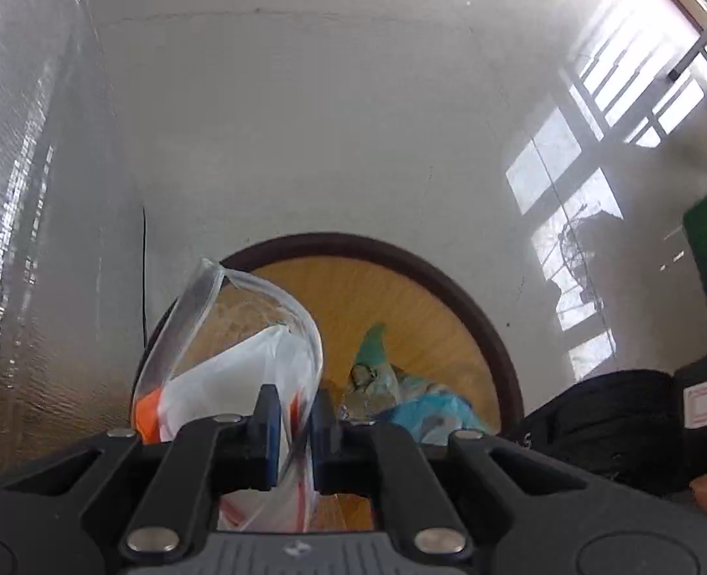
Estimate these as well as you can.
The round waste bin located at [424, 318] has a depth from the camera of 36 cm.
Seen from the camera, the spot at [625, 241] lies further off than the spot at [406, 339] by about 42 cm.
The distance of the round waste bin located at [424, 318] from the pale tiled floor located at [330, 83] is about 55 cm.
